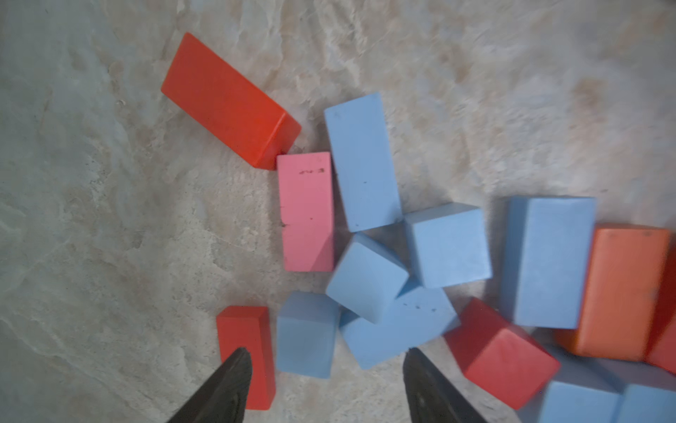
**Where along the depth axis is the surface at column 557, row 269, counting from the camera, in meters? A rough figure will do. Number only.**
0.11

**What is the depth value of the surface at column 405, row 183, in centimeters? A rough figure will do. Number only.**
13

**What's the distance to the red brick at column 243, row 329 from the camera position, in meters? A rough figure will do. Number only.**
0.14

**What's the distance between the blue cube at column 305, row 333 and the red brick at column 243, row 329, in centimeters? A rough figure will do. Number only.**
4

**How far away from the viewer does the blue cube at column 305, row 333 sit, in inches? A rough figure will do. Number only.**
5

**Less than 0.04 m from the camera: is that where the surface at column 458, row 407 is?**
nope

